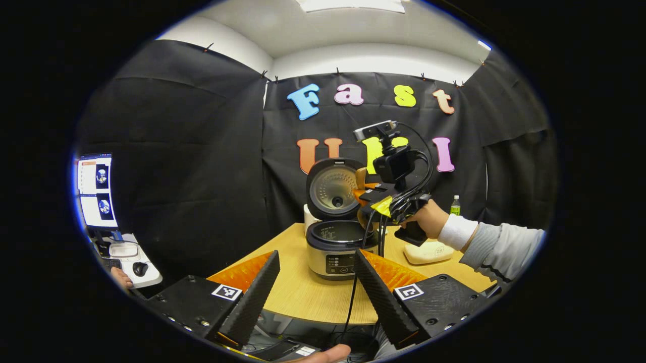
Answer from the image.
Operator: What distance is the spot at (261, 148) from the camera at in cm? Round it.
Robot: 112
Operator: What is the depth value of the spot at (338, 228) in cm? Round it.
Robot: 55
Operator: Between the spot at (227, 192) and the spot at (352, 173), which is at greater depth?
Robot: spot at (227, 192)
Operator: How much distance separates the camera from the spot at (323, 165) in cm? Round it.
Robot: 51
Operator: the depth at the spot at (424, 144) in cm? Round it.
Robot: 103
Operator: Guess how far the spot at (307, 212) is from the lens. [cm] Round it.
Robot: 75
